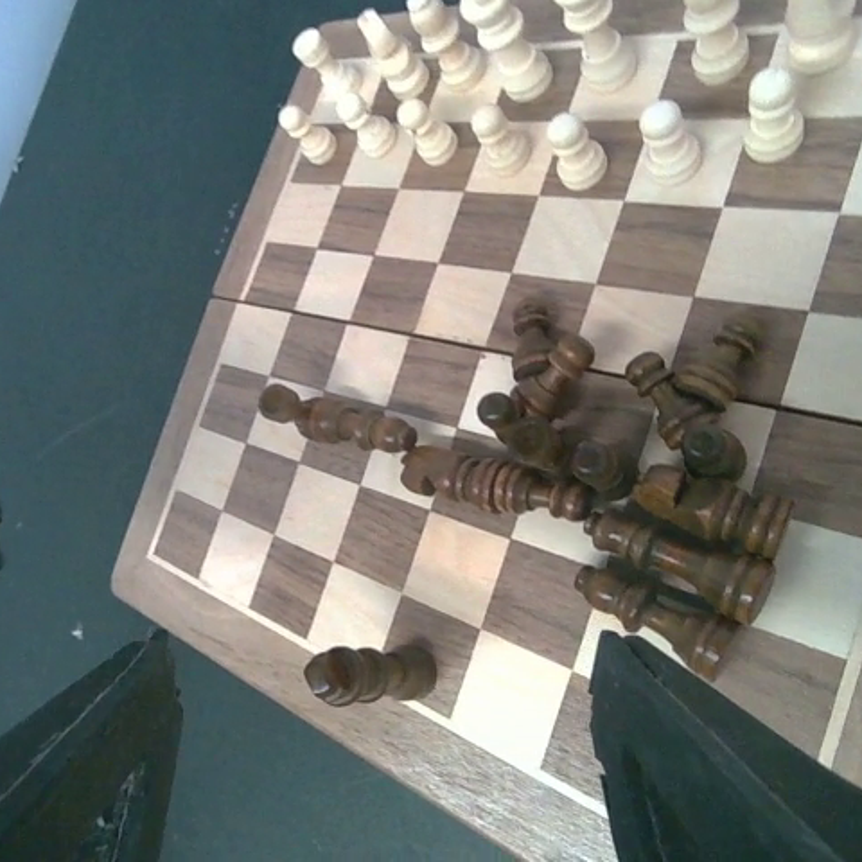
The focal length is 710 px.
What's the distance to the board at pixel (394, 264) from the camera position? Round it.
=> 11 inches
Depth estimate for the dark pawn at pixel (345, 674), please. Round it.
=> 8 inches
